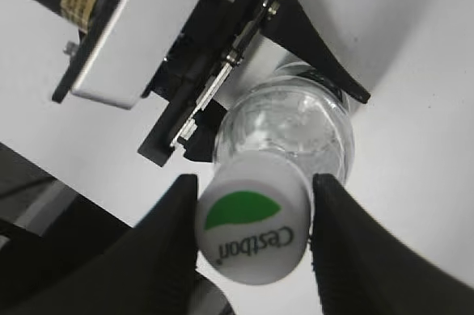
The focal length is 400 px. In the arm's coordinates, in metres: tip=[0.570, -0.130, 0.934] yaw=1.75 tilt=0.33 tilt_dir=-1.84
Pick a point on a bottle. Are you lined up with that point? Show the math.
Bottle: pixel (286, 133)
Spot straight below the gripper: (256, 206)
Offset right in the image ≈ 0.003 m
Offset up in the image ≈ 0.016 m
Image right, in the arm's axes = (cos(yaw), sin(yaw)) = (cos(1.75), sin(1.75)) = (-0.178, 0.984)
Image up, in the arm's axes = (-sin(yaw), cos(yaw)) = (-0.984, -0.178)
Move = offset right × image right + offset up × image up = 0.003 × (-0.178, 0.984) + 0.016 × (-0.984, -0.178) = (-0.016, 0.000) m
New position = tip + move = (0.570, -0.130) + (-0.016, 0.000) = (0.554, -0.130) m
Distance to move = √((-0.016)² + 0.000²) = 0.016 m
Lined up (within 0.02 m)? 0.016 < 0.02, so yes
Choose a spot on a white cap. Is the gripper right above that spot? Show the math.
White cap: pixel (254, 208)
Spot straight below the gripper: (256, 206)
Offset right in the image ≈ 0.005 m
Offset up in the image ≈ 0.011 m
Image right, in the arm's axes = (cos(yaw), sin(yaw)) = (cos(1.75), sin(1.75)) = (-0.178, 0.984)
Image up, in the arm's axes = (-sin(yaw), cos(yaw)) = (-0.984, -0.178)
Move = offset right × image right + offset up × image up = 0.005 × (-0.178, 0.984) + 0.011 × (-0.984, -0.178) = (-0.012, 0.003) m
New position = tip + move = (0.570, -0.130) + (-0.012, 0.003) = (0.558, -0.127) m
Distance to move = √((-0.012)² + 0.003²) = 0.012 m
Lined up (within 0.02 m)? 0.012 < 0.02, so yes
